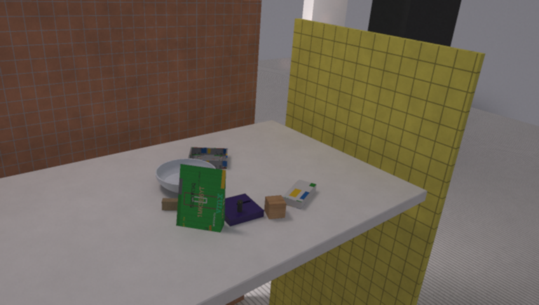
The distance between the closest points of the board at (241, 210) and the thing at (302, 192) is 2.5 in.
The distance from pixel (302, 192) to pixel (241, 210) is 6.3 in.
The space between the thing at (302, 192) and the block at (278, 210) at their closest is 0.9 in.
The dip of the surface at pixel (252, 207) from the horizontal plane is 0°.
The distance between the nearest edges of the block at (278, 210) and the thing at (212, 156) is 8.2 in.
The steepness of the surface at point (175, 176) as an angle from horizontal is 1°.
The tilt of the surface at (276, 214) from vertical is 0°.
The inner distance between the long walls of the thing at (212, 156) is 2.8 in.
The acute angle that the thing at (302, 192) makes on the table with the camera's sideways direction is 65°.
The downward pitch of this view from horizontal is 24°.
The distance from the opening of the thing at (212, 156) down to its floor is 0.7 in.
